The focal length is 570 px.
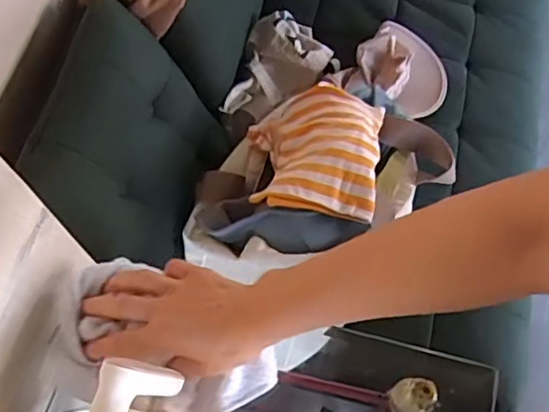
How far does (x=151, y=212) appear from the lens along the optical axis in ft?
2.743

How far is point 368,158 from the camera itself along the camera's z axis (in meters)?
0.794

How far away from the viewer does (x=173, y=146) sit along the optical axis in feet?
2.905

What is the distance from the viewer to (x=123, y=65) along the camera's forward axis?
79.5cm

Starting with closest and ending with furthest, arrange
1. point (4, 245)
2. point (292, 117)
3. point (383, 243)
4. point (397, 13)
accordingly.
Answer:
point (383, 243)
point (4, 245)
point (292, 117)
point (397, 13)

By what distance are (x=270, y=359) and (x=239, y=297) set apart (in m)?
0.077

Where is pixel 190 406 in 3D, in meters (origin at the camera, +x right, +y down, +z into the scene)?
(-0.073, 0.176, 0.513)

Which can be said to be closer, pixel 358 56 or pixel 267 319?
pixel 267 319

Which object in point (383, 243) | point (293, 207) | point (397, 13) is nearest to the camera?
point (383, 243)

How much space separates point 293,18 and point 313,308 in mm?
838

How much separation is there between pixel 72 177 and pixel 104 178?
4.7 cm

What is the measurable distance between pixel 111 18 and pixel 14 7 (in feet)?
0.440

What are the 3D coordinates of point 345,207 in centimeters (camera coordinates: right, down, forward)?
(9.7, 0.2, 76.5)

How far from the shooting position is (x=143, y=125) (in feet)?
2.739

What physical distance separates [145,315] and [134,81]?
0.420m

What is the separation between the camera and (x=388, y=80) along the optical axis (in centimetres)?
107.0

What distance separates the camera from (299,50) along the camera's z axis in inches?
43.31

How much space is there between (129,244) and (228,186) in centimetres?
16.9

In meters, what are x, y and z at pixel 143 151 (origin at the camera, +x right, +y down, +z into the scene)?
(-0.183, -0.078, 0.827)

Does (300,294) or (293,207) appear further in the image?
(293,207)

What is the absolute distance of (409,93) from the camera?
3.621 feet

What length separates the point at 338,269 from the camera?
42.3 cm

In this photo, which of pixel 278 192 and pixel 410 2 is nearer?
pixel 278 192
